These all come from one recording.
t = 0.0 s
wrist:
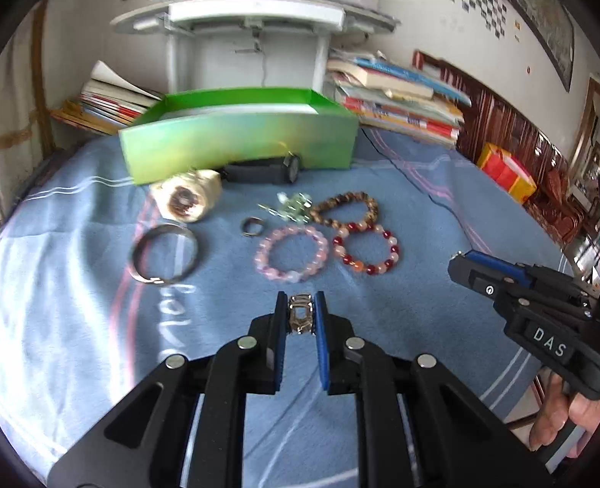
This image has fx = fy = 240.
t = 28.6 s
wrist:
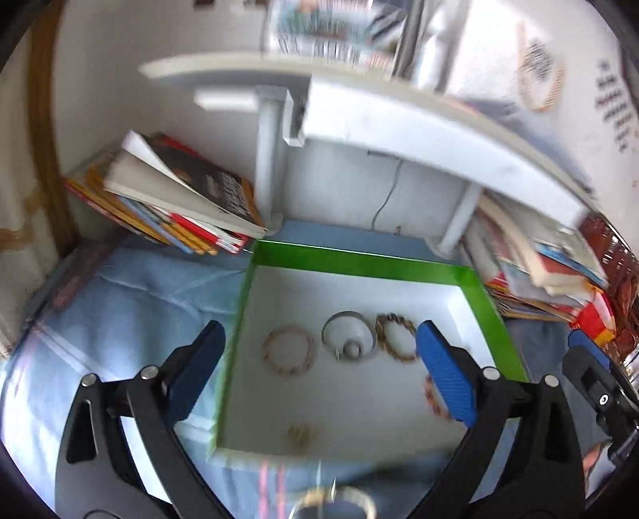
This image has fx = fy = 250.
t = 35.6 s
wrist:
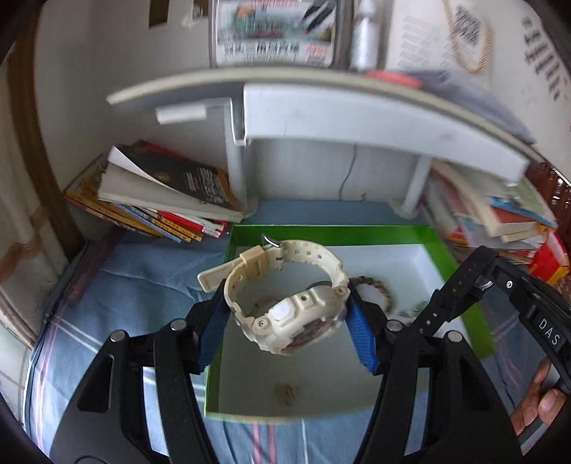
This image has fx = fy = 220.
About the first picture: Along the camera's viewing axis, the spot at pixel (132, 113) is 32.7 cm out.
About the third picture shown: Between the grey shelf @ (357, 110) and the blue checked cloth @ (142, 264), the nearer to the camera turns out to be the grey shelf.
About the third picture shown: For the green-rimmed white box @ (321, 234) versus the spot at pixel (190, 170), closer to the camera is the green-rimmed white box @ (321, 234).
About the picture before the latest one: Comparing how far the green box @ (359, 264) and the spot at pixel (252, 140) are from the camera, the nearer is the green box @ (359, 264).
